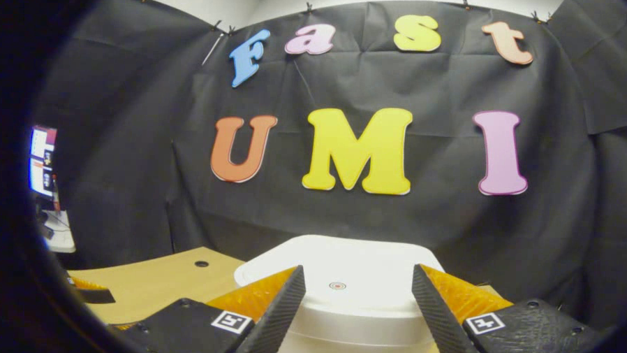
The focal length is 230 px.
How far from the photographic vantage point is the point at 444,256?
54.6cm

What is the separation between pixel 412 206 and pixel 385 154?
19.5cm

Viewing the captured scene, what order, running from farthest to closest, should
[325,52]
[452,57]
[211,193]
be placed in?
[211,193] → [325,52] → [452,57]

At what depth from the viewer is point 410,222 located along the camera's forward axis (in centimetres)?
59.5

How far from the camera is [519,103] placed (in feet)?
1.464

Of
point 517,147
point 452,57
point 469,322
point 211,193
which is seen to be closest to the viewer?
point 469,322

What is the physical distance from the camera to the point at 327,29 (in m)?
0.794

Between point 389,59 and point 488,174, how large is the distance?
569mm

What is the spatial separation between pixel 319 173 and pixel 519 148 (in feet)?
2.129

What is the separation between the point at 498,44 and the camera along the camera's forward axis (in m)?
0.467

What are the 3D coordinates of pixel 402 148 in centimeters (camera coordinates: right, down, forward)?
(26.4, -9.6, 62.4)

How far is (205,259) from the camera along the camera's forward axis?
29.47 inches

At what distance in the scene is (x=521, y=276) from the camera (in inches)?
16.12

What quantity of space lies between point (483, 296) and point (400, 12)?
3.613 ft

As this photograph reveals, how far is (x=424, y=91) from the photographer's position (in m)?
0.615

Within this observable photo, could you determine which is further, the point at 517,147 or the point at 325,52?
the point at 325,52

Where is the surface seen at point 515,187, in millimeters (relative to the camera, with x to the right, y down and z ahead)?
(575, 42, 447)

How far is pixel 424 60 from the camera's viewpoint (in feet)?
2.037

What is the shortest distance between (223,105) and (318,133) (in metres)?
0.532

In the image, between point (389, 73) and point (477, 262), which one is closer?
point (477, 262)

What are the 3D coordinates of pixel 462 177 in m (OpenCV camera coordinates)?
(0.422, 0.004, 0.535)

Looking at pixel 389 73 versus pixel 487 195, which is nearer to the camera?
pixel 487 195

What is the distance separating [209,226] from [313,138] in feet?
2.052
